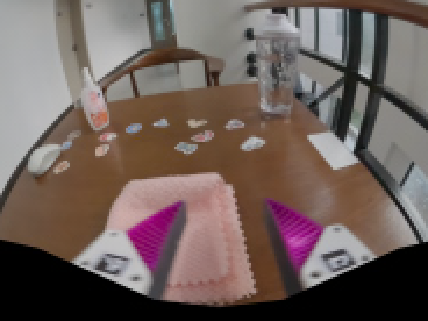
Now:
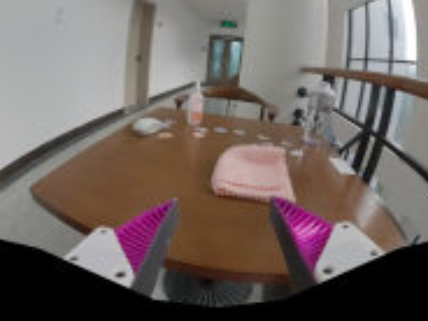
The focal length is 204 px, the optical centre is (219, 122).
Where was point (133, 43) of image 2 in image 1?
[66, 34]
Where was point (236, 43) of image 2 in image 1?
[173, 0]
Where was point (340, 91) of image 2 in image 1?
[293, 25]
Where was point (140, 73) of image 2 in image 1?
[80, 61]
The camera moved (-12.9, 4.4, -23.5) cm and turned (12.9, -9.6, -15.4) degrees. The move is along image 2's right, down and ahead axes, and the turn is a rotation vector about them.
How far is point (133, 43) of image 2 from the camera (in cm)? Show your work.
In image 1: (66, 34)
Lens distortion: too large to triangulate
Depth by eye ≈ 347.6 cm
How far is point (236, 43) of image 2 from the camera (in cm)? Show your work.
In image 1: (173, 0)
Lens distortion: too large to triangulate
Depth by eye ≈ 721.8 cm
